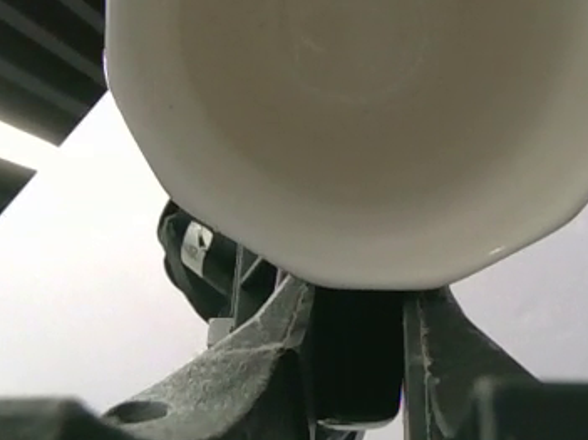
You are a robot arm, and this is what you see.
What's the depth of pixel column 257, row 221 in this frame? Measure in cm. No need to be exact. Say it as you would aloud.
eleven centimetres

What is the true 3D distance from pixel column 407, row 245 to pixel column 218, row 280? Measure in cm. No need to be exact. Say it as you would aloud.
twenty-five centimetres

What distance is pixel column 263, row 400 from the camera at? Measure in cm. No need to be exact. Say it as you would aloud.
eight centimetres

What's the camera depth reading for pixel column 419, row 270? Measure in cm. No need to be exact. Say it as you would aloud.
eleven centimetres

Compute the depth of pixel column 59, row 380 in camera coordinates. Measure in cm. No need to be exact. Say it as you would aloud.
eighty-seven centimetres

